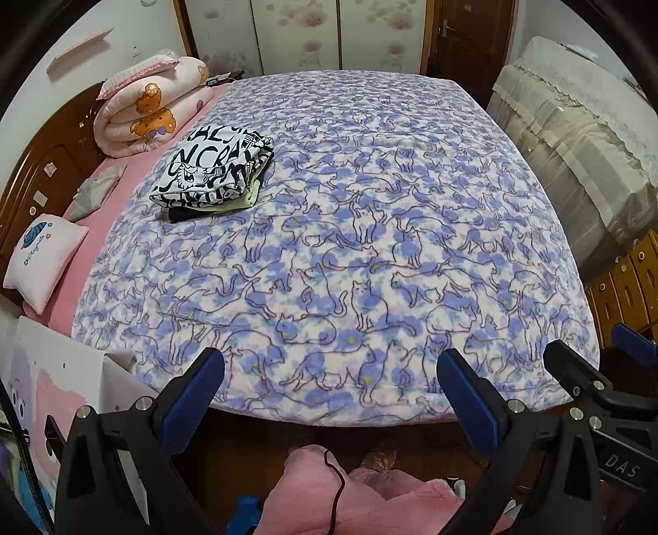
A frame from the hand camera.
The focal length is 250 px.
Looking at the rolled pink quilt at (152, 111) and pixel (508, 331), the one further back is the rolled pink quilt at (152, 111).
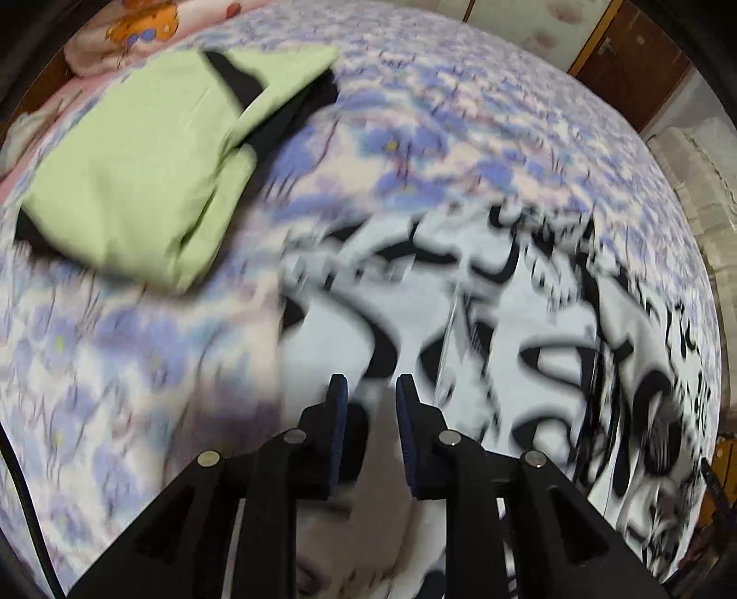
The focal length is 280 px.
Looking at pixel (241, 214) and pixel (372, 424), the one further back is pixel (241, 214).
